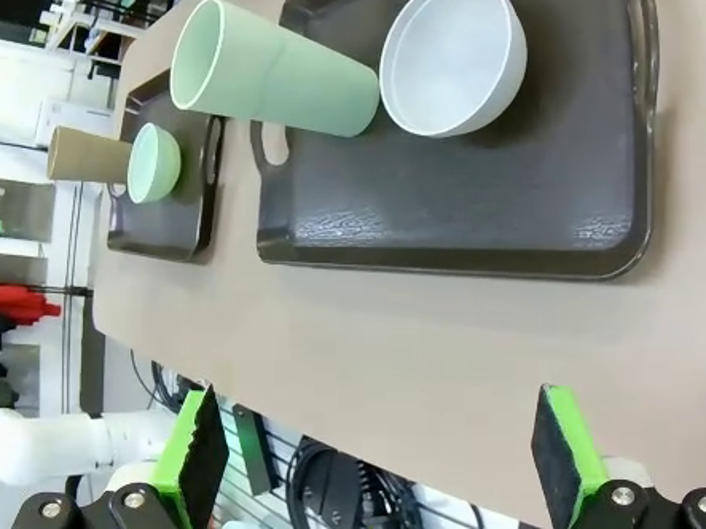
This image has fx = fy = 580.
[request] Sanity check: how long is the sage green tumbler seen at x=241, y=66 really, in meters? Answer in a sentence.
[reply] The longest side of the sage green tumbler seen at x=241, y=66 is approximately 0.174 metres.
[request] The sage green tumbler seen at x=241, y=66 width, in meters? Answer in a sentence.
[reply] A grasp on the sage green tumbler seen at x=241, y=66 requires a jaw opening of about 0.070 metres.
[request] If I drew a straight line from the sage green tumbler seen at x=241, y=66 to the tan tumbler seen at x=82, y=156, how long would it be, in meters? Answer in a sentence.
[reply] The sage green tumbler seen at x=241, y=66 and the tan tumbler seen at x=82, y=156 sit about 0.543 metres from each other.
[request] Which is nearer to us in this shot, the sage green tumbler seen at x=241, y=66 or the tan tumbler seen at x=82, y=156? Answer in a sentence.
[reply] Of the sage green tumbler seen at x=241, y=66 and the tan tumbler seen at x=82, y=156, the one in front from the camera's view is the sage green tumbler.
